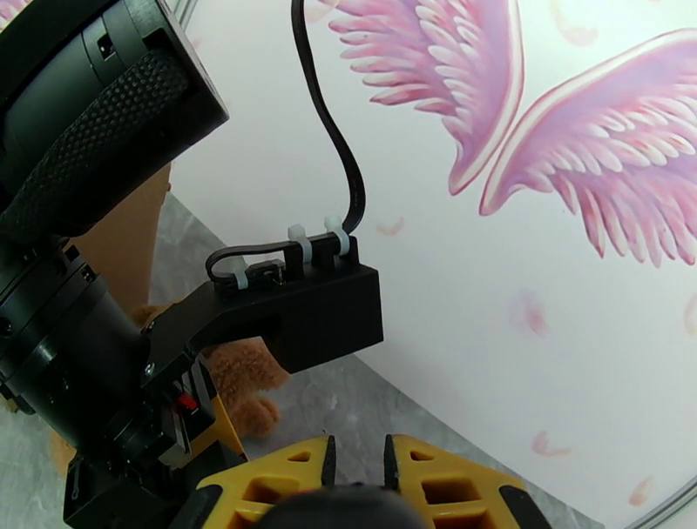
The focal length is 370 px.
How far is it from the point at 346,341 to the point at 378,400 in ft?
1.199

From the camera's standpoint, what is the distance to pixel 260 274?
13.1 centimetres

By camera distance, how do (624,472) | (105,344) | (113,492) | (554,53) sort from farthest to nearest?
1. (624,472)
2. (554,53)
3. (105,344)
4. (113,492)

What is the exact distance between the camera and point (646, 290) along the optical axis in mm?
314

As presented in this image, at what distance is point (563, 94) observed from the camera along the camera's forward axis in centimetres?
31.4

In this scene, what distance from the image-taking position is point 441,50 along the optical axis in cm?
36.2

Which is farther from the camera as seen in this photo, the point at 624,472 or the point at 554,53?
the point at 624,472

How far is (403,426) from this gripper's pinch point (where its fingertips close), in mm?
393

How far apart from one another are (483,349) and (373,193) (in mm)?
235

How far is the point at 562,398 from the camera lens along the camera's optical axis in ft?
1.278

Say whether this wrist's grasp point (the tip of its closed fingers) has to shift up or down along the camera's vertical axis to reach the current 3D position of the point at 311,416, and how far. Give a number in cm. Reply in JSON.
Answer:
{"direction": "down", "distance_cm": 12.7}

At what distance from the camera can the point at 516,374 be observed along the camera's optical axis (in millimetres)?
414

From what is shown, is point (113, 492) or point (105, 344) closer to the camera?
point (113, 492)

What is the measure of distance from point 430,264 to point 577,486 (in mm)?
421

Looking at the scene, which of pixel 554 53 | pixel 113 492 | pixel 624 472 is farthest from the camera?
pixel 624 472

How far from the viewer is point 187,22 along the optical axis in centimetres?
51.4

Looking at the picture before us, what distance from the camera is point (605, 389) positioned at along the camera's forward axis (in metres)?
0.358

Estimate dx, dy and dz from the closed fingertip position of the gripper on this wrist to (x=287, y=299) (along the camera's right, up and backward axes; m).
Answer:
(-0.025, 0.037, -0.031)

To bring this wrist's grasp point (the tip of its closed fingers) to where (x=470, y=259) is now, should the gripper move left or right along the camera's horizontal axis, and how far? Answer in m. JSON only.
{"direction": "right", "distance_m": 0.127}

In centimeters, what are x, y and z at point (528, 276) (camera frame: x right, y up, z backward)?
(19.2, -1.3, -38.3)

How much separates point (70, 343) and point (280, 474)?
0.073m

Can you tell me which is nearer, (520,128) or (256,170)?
(520,128)

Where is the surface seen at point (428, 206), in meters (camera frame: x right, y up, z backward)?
(0.082, 0.067, -0.420)

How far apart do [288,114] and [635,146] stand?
44.2 cm

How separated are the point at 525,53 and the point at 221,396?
1.454 feet

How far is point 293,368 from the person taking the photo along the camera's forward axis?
0.416ft

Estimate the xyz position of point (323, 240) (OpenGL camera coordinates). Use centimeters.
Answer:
(-1.3, 0.9, -13.9)
